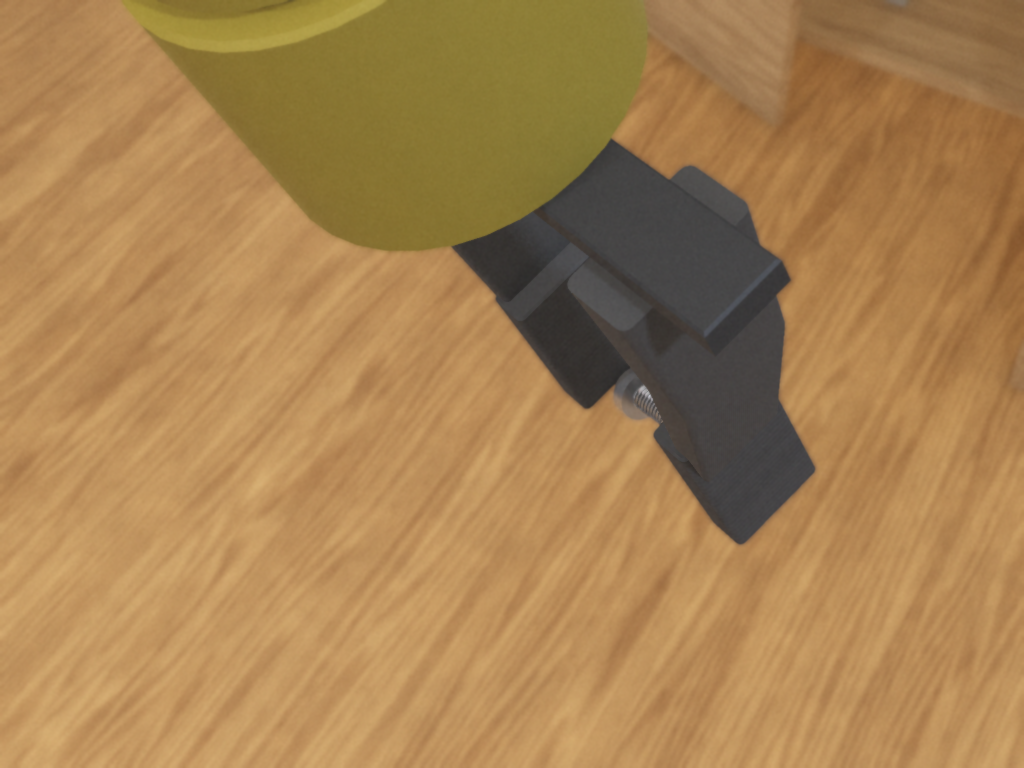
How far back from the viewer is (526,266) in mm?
322

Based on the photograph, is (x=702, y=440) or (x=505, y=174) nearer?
(x=505, y=174)

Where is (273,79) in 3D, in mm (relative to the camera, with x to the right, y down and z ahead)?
(-29, -37, 202)

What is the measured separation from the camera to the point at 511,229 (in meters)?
0.317

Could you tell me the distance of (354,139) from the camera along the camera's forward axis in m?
0.211

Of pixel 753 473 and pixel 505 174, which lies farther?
pixel 753 473

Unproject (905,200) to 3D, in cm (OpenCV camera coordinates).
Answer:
(43.1, -20.1, 180.3)

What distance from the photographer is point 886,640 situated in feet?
4.609

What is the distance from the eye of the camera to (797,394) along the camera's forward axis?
160.3 cm

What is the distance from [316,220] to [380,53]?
4.6 centimetres

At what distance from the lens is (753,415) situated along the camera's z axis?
11.22 inches

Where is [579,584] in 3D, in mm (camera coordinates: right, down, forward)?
(59, 176, 1446)

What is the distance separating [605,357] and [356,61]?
154mm

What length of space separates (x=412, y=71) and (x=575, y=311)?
132 mm

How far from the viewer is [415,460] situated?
1544mm

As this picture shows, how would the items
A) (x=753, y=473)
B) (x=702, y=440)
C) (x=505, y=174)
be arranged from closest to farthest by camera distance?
(x=505, y=174), (x=702, y=440), (x=753, y=473)

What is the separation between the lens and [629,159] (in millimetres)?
228

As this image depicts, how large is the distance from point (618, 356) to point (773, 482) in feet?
0.158

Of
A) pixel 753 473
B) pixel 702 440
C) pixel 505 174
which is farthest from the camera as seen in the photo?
pixel 753 473

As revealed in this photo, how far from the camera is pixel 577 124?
22.3 cm

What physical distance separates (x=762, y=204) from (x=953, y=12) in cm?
43.4

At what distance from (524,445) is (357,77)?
1360 mm
